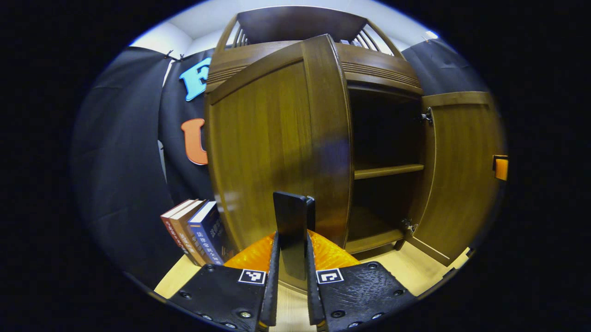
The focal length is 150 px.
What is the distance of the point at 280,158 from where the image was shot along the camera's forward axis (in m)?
0.175

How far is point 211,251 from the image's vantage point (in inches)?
12.20

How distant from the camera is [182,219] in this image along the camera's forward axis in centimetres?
29.2

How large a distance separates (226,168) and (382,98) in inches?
15.98

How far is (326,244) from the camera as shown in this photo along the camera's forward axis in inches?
4.18

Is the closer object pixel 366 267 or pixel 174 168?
pixel 366 267

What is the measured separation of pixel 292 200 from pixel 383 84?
334 millimetres

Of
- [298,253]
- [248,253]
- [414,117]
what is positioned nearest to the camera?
[248,253]

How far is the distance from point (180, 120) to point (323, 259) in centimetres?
91.9

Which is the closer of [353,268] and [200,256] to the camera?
[353,268]

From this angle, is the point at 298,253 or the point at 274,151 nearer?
the point at 298,253

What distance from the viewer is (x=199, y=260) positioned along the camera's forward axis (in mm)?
325

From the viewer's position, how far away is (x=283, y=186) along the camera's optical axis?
0.181 m

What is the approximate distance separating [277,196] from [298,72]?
5.92 inches

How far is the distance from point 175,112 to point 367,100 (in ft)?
3.078

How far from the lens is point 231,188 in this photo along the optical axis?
0.249 meters

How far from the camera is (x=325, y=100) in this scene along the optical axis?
128 millimetres

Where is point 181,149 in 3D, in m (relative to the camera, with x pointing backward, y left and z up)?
(-0.627, 0.619, 0.116)

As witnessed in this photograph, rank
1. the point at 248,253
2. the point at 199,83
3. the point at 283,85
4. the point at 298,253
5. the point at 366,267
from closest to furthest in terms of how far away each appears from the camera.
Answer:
1. the point at 366,267
2. the point at 248,253
3. the point at 298,253
4. the point at 283,85
5. the point at 199,83

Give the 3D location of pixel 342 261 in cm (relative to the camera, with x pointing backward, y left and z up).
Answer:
(-7.8, -3.3, -7.3)

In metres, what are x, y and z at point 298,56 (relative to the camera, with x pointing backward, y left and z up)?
(-0.124, -0.004, 0.148)

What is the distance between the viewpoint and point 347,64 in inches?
8.83

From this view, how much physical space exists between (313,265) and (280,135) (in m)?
0.150
